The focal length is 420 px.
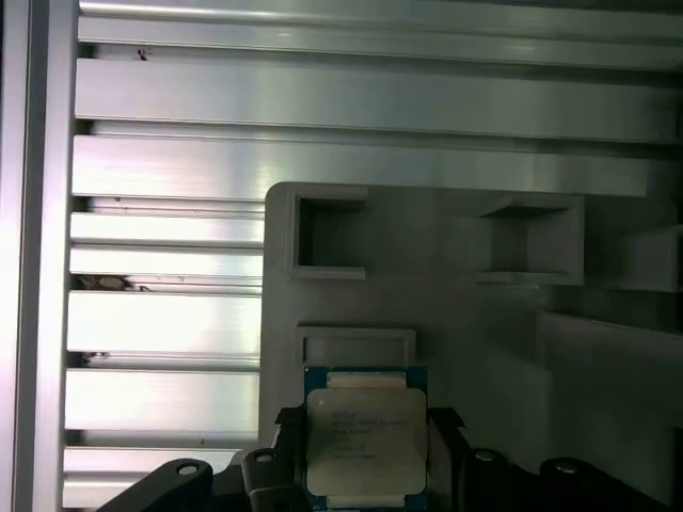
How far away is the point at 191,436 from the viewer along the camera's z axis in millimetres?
217

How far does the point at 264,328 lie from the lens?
21.1 centimetres

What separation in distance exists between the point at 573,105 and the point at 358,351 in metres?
0.174

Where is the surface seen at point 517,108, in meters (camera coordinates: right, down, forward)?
(0.093, -0.081, 0.223)

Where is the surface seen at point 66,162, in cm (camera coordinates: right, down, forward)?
(-14.0, -5.0, 21.4)

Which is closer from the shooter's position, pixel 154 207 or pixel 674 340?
pixel 674 340

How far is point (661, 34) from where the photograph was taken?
227 millimetres

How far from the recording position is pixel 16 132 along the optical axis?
8.35 inches

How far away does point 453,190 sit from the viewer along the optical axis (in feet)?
0.706

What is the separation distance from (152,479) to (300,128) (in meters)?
0.172

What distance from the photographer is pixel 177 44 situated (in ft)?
0.708

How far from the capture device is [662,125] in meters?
0.226

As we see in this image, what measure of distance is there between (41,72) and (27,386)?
161mm

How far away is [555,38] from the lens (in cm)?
22.5

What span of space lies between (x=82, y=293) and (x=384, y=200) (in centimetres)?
16.1

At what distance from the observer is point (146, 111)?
0.707ft

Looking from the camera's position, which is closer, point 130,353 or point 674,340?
point 674,340

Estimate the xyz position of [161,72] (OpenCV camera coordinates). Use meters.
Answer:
(-0.093, -0.098, 0.216)

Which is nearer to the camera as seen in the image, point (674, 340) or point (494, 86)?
point (674, 340)

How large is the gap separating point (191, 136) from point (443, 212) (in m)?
0.136

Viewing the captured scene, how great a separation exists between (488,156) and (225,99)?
0.140 metres
